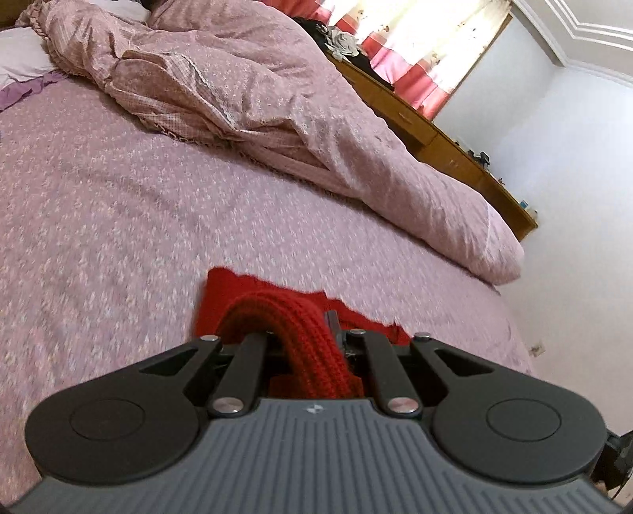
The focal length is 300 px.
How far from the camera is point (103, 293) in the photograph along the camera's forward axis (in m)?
0.24

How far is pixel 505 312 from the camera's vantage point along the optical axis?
84.3cm

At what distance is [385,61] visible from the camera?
216.6 cm

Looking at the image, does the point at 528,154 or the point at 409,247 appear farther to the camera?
the point at 528,154

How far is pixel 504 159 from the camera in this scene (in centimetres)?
233.8

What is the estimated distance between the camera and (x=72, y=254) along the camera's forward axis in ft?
0.78

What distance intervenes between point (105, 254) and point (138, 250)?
0.04m

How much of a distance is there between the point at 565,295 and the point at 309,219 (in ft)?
6.17

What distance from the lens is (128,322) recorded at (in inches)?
9.33

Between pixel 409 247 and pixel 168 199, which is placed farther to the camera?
pixel 409 247

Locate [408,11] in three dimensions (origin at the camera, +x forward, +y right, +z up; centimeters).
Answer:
(186.4, 80.5, 206.4)

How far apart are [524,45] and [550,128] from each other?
92.1 cm

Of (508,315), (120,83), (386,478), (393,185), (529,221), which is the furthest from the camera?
(529,221)

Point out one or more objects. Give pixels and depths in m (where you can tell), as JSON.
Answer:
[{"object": "wooden dresser", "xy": [443, 142], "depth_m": 2.218}, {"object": "crumpled pink quilt", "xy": [245, 87], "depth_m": 0.561}, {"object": "small red knitted sweater", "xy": [253, 293]}, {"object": "pink flowered bedsheet", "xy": [99, 222], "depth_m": 0.289}]

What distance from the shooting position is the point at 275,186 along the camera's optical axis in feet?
1.92

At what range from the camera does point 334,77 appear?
1161 millimetres

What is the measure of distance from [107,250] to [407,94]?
2.62 meters

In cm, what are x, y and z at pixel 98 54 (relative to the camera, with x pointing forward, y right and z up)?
(42.3, -49.6, 44.3)
